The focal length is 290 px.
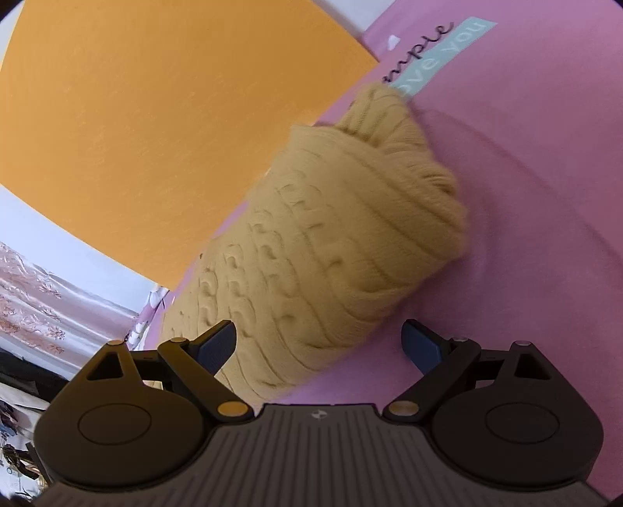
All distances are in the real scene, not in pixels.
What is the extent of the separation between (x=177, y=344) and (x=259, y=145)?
0.358m

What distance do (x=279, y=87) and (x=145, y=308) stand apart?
554 mm

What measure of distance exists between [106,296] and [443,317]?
0.832 m

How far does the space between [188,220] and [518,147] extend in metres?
0.479

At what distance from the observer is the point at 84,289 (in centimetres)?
67.2

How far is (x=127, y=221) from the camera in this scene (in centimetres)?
45.1

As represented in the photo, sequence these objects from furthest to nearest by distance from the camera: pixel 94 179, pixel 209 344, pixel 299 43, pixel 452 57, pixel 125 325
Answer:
pixel 125 325
pixel 94 179
pixel 299 43
pixel 452 57
pixel 209 344

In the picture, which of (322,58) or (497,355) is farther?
(322,58)

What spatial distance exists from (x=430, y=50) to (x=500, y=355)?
27.5 cm

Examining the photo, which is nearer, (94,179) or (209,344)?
(209,344)

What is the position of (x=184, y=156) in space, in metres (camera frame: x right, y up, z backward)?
(-0.204, 0.152, -0.386)

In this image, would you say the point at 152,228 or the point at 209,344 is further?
the point at 152,228

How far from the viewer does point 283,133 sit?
0.380 meters

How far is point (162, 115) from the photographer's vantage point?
1.105 feet

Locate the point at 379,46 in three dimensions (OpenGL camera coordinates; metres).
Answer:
(0.078, 0.275, -0.303)

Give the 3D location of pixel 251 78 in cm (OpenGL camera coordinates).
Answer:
(-9.0, 23.3, -32.2)

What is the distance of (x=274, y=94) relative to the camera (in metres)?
0.341

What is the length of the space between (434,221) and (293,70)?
12.18 inches

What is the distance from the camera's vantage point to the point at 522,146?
4.64 inches

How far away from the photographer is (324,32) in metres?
0.287

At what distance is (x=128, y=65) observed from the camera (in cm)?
27.2

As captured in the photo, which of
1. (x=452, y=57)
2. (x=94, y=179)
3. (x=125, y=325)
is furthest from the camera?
(x=125, y=325)

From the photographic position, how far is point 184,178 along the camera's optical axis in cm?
41.1
